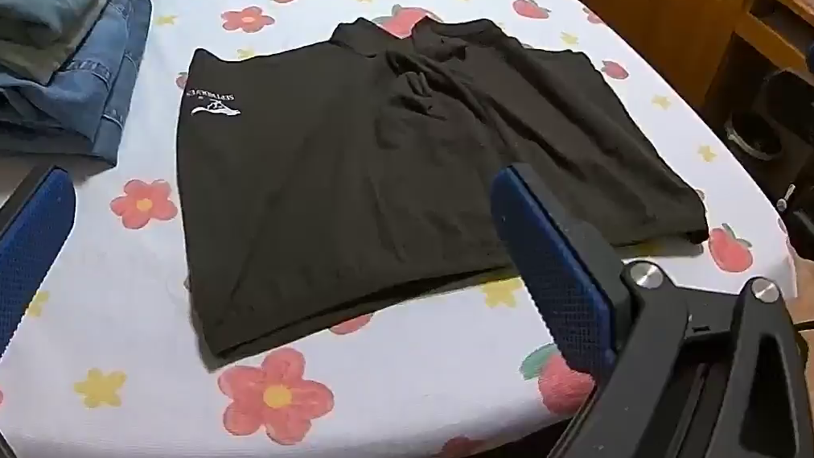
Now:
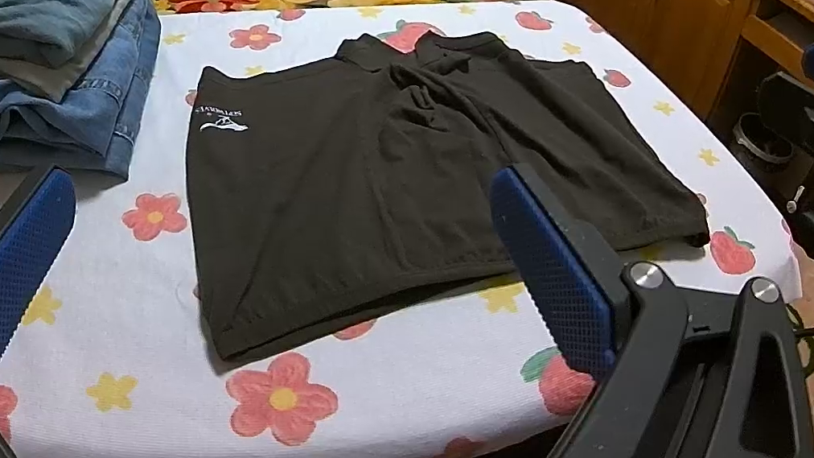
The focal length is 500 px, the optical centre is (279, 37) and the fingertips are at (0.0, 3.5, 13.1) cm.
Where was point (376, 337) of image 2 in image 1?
[372, 332]
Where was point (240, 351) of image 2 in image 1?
[233, 346]
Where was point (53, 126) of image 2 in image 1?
[39, 109]
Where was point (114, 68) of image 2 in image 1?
[103, 49]
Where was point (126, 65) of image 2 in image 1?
[116, 46]
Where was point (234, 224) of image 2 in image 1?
[226, 213]
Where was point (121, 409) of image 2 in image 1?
[110, 406]
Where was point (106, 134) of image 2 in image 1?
[94, 117]
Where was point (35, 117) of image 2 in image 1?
[21, 99]
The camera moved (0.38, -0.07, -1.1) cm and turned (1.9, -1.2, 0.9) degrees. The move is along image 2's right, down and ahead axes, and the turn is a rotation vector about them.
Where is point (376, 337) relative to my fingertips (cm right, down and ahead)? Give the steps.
Same point in image 1: (372, 332)
Lens distortion: too large to triangulate
Estimated depth ≈ 22.1 cm
Right of the camera ≈ 5.0 cm
Down from the camera ≈ 15.5 cm
From the fingertips = (right, down, depth) - fingertips = (5.0, 15.5, 22.1) - (0.0, 3.5, 13.1) = (5.0, 12.0, 9.0) cm
Between the fingers? no
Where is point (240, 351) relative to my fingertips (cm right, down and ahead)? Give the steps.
Same point in image 1: (233, 346)
Lens distortion: too large to triangulate
Estimated depth ≈ 21.3 cm
Right of the camera ≈ -1.9 cm
Down from the camera ≈ 15.6 cm
From the fingertips = (right, down, depth) - fingertips = (-1.9, 15.6, 21.3) - (0.0, 3.5, 13.1) = (-1.9, 12.1, 8.2) cm
Between the fingers? no
